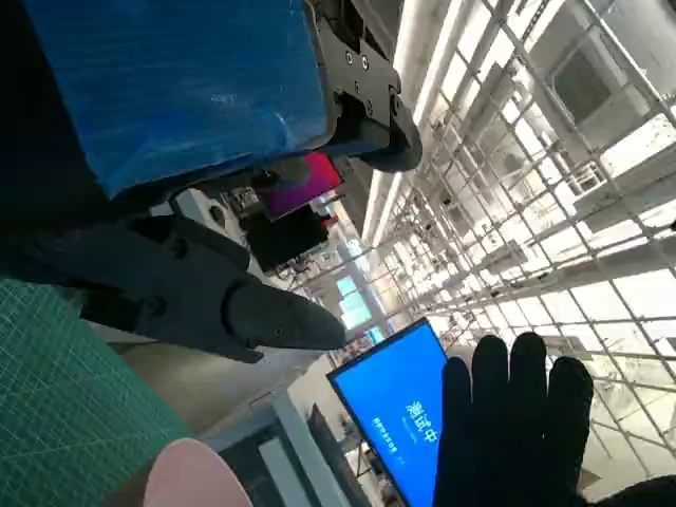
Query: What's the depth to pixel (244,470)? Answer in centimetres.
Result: 119.7 cm.
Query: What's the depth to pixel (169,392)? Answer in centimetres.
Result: 189.3 cm.
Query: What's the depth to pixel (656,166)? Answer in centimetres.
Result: 258.5 cm.
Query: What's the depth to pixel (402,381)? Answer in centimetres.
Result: 120.9 cm.
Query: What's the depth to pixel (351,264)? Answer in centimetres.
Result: 517.0 cm.
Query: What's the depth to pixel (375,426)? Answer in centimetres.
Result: 120.6 cm.
